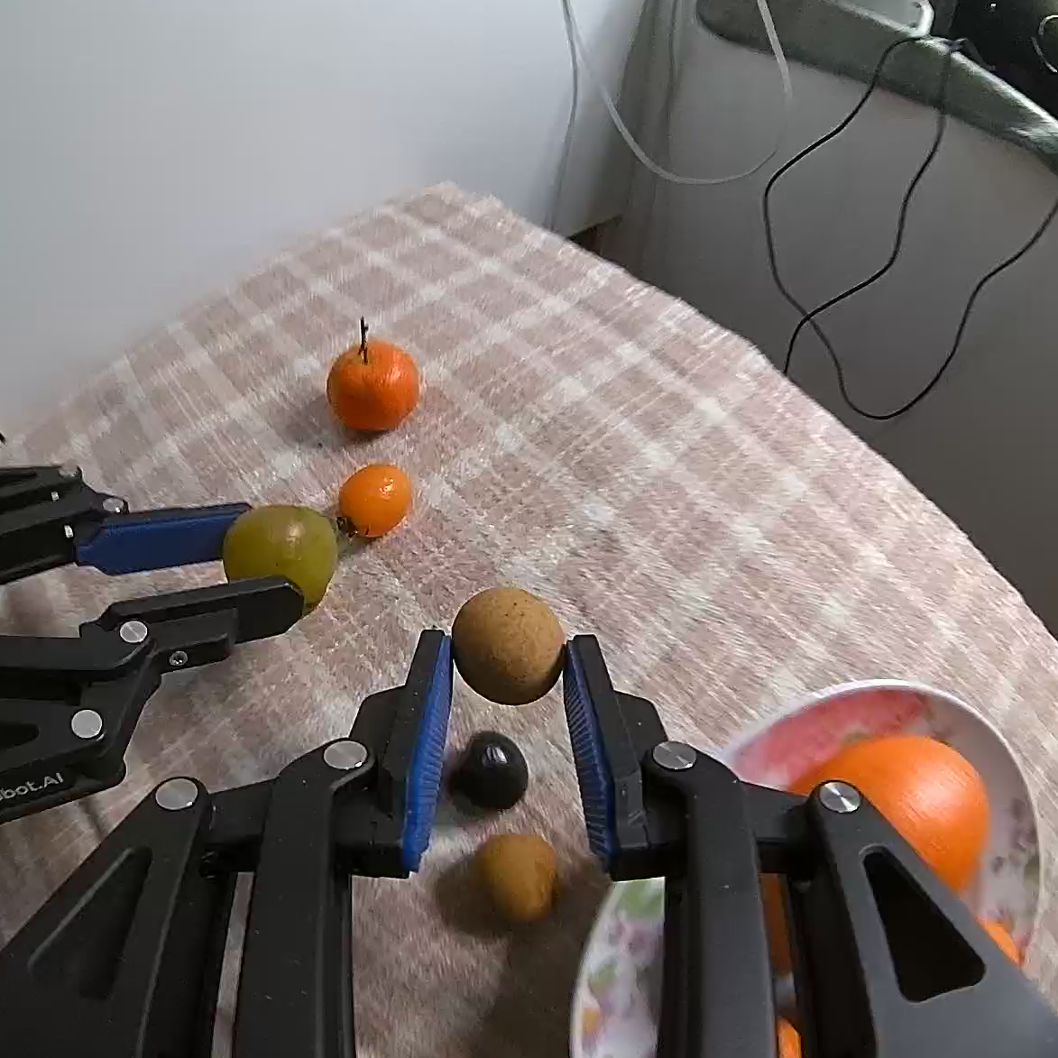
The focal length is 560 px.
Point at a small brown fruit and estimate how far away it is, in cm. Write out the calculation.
Location: (505, 630)
Edge pixels: (507, 587), (507, 703)
Apparent size = 703 - 587 = 116 px
Actual size ~ 2.6 cm
Depth = focal length * actual size / apparent size = 560 * 2.6 / 116 = 12.6 cm
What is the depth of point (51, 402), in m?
0.25
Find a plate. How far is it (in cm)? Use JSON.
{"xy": [621, 971], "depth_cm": 10.2}
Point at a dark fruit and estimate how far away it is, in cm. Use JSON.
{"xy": [490, 776], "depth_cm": 14.2}
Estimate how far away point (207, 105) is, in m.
0.21
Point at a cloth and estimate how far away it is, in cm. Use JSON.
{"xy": [600, 450], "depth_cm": 22.0}
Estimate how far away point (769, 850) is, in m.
0.06
